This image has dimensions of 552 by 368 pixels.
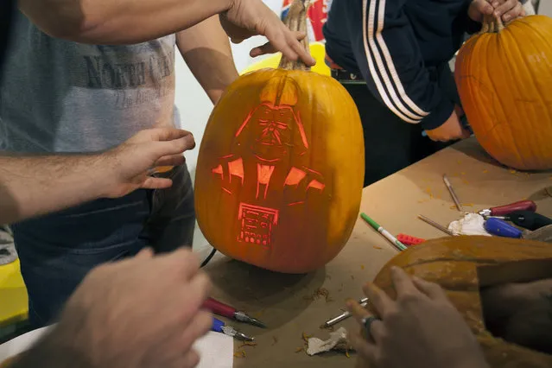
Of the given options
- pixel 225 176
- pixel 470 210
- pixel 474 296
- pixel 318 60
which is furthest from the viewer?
pixel 318 60

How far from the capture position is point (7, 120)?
92cm

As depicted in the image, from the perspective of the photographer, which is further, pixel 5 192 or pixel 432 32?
pixel 432 32

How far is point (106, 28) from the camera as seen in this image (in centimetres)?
68

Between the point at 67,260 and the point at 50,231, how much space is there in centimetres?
8

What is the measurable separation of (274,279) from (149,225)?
36 centimetres

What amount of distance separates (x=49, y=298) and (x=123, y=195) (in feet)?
1.05

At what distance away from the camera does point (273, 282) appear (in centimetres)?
91

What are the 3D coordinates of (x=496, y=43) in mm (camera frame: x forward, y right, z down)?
(1243, 633, -403)

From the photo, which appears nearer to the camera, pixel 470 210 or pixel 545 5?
pixel 470 210

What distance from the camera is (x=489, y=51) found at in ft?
4.11

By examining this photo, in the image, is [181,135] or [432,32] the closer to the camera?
[181,135]

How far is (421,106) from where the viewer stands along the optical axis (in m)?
1.47

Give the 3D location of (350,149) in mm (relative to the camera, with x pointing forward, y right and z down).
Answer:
(862, 148, -70)

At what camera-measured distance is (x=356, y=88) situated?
170cm

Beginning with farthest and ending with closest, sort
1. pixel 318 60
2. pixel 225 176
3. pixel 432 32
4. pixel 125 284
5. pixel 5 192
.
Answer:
pixel 318 60, pixel 432 32, pixel 225 176, pixel 5 192, pixel 125 284

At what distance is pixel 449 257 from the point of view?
633 millimetres

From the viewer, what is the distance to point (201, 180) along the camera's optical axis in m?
0.92

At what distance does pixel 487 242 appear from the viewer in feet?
2.20

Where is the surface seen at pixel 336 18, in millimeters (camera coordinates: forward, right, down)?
(1530, 214, -585)

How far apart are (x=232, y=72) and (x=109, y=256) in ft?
1.84

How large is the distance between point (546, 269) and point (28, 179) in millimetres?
826

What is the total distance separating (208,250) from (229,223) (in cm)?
21
